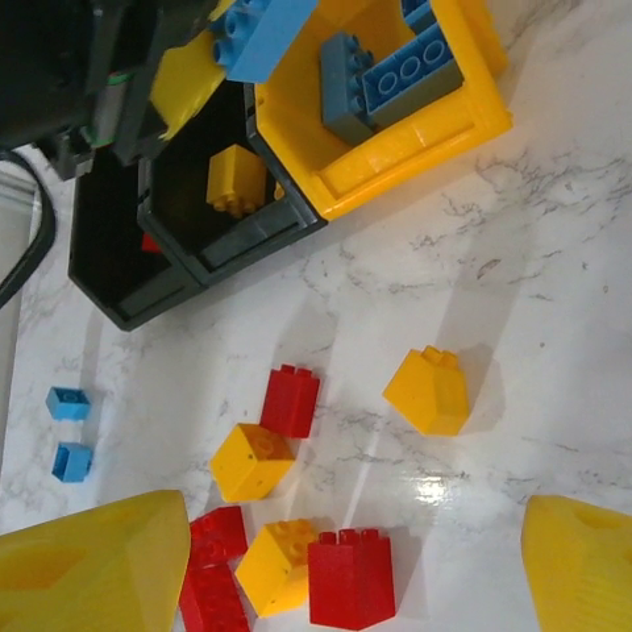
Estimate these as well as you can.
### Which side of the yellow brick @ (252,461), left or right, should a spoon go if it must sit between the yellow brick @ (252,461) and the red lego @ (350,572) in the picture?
right

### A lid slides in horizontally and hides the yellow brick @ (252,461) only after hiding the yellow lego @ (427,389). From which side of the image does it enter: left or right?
right

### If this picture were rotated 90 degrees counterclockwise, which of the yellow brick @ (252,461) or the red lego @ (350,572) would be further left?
the yellow brick

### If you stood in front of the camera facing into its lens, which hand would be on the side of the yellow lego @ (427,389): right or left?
left

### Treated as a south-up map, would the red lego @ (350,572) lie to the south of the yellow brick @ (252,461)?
no

